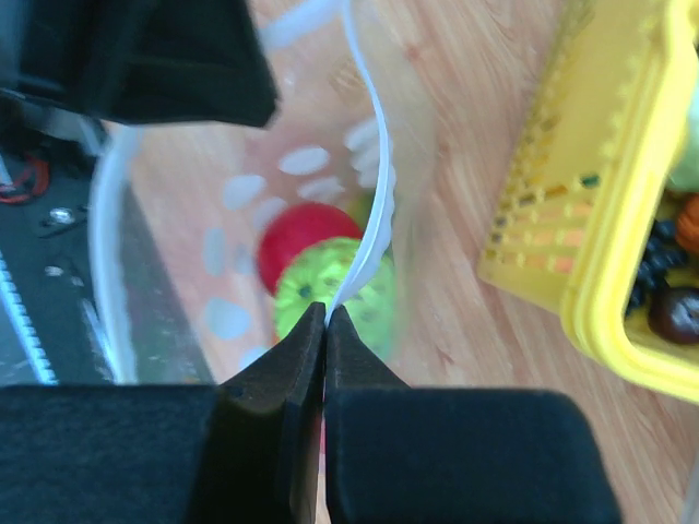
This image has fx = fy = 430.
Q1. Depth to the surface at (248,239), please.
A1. 38.9 cm

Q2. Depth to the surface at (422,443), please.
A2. 3.1 cm

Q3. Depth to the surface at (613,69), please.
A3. 22.5 cm

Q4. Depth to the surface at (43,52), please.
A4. 9.9 cm

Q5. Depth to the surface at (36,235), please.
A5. 37.5 cm

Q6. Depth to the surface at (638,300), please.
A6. 35.9 cm

